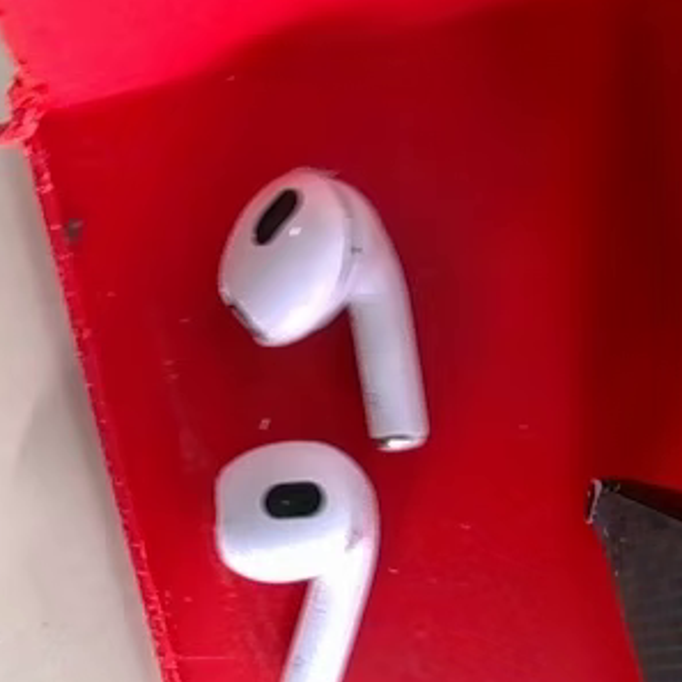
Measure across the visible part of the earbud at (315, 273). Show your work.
Physical span ≈ 3.0 cm
Edge pixels: (245, 212), (420, 364)
Span in the image = √((420 - 245)² + (364 - 212)²) = 232 px
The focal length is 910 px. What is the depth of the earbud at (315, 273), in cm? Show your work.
Depth = focal length × physical span / span in the image = 910 × 3.0 / 232 = 11.8 cm
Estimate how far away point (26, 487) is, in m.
0.13
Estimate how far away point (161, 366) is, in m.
0.12
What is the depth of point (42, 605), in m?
0.13
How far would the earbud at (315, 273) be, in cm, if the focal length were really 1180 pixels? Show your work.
Depth = focal length × physical span / span in the image = 1180 × 3.0 / 232 = 15.3 cm
